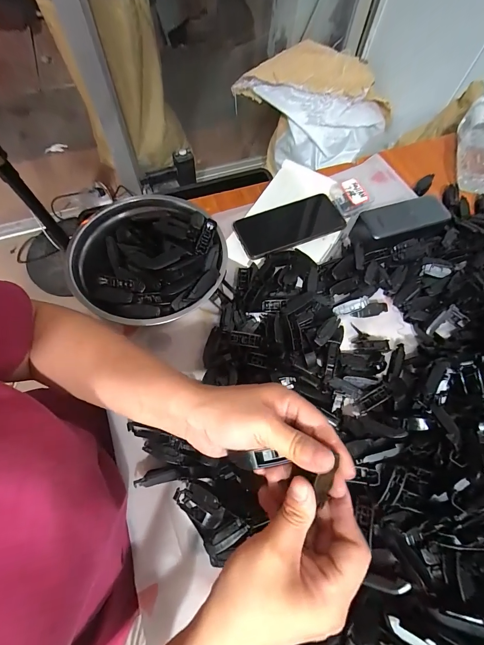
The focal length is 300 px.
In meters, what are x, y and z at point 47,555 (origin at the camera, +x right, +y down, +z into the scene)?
(-0.127, 0.152, 0.180)

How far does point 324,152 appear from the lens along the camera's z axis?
3.329 ft

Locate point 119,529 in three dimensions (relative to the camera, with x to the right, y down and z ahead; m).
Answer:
(-0.120, 0.203, 0.273)

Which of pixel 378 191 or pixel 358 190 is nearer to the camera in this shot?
pixel 358 190

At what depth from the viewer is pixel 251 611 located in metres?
0.16

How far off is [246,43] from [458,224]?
3.559 feet

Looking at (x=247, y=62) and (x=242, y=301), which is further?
(x=247, y=62)

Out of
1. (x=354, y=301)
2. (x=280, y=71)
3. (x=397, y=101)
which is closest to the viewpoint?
(x=354, y=301)

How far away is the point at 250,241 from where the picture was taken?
557mm

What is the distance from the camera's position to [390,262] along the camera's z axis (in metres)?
0.45

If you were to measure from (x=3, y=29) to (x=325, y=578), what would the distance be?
255.7 centimetres

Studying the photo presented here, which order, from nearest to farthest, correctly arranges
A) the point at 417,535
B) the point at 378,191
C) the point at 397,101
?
the point at 417,535 → the point at 378,191 → the point at 397,101

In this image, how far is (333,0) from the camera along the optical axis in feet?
3.29

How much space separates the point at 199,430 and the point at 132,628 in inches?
12.85

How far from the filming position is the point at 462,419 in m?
0.32

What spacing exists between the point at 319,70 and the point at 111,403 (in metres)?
1.10

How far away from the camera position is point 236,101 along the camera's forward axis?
1.01m

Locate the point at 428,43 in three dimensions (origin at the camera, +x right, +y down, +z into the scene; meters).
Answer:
(0.582, -0.873, 0.996)

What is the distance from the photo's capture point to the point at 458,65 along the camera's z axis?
1026mm

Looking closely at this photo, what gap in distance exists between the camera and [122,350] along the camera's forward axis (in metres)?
0.26

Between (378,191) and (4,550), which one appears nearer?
(4,550)

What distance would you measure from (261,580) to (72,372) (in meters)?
0.21

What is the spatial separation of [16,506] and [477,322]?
1.725ft
